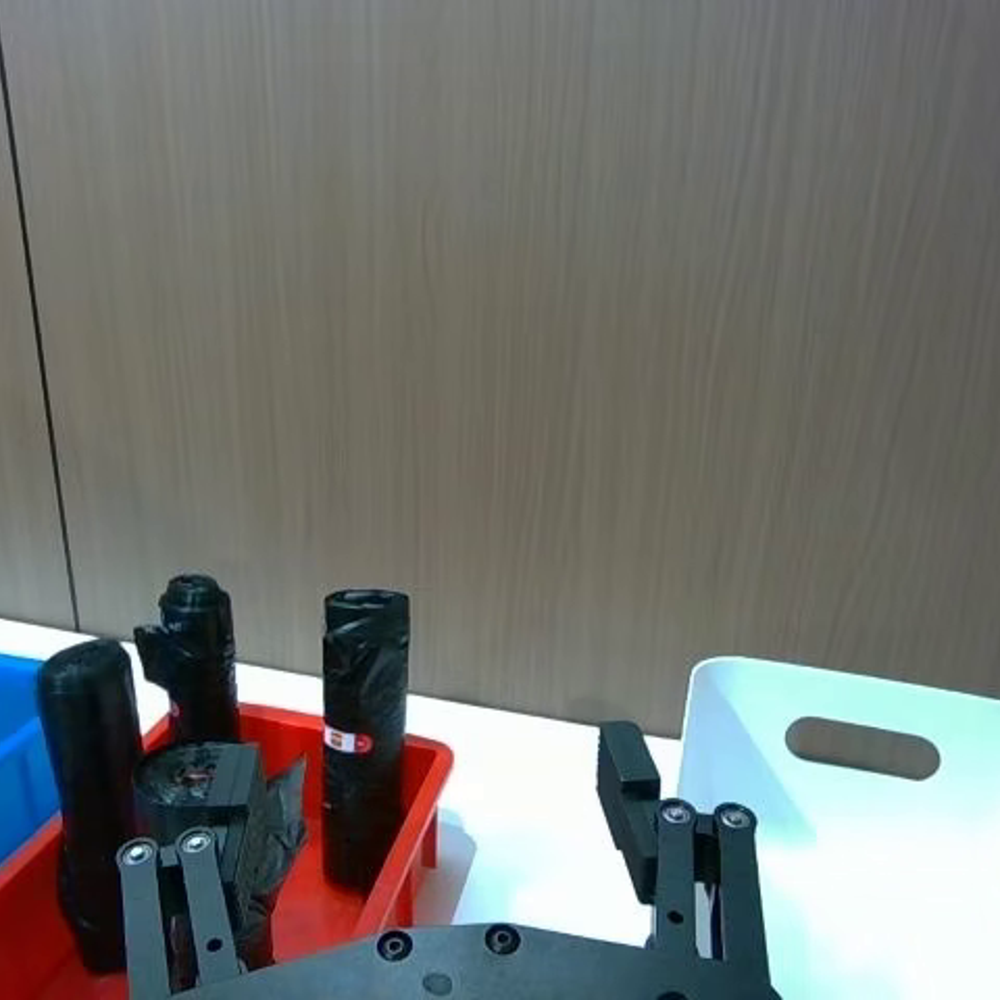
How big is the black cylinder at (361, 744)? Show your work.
Physical size ≈ 16.4 cm
Edges: (356, 888), (368, 590)
Size in the image = √((368 − 356)² + (888 − 590)²) = 298 px
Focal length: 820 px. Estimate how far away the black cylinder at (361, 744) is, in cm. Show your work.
Depth = focal length × physical size / size in the image = 820 × 16.4 / 298 = 45.1 cm
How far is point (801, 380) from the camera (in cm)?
50.1
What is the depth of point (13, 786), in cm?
46.8
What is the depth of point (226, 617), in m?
0.45
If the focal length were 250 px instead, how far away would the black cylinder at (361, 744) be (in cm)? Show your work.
Depth = focal length × physical size / size in the image = 250 × 16.4 / 298 = 13.8 cm
